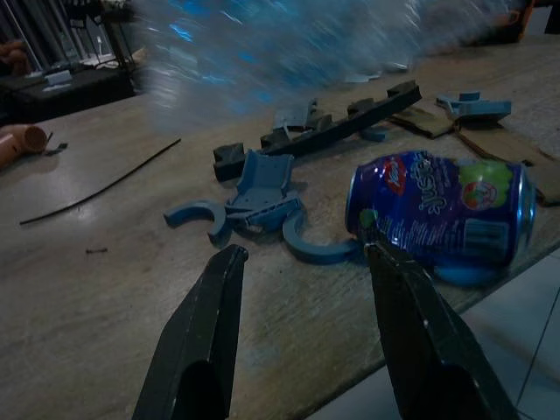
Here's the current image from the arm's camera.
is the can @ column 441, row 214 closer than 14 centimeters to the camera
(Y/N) N.
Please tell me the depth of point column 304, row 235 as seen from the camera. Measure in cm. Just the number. 28
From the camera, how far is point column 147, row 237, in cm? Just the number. 31
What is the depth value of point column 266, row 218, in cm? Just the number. 29
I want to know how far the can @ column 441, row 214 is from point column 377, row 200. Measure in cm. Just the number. 4
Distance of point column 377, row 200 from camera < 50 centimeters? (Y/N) Y.
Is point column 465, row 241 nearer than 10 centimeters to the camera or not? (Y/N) N.
